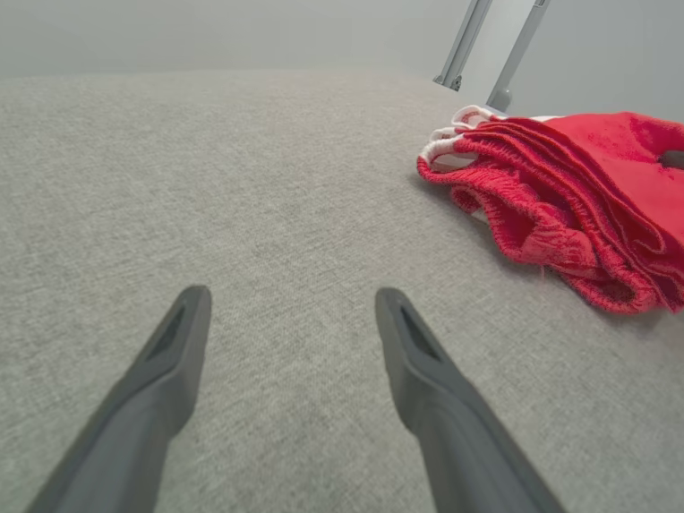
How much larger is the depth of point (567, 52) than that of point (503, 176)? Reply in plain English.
Point (567, 52) is 673 mm farther back.

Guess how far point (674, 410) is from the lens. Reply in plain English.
177 mm, roughly.

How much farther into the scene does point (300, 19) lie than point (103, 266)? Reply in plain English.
Estimated 596 mm.

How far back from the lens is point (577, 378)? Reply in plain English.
Close to 175 mm.

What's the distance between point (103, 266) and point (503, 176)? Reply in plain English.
Roughly 183 mm in a straight line.

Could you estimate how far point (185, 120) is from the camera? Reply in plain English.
Around 244 mm.

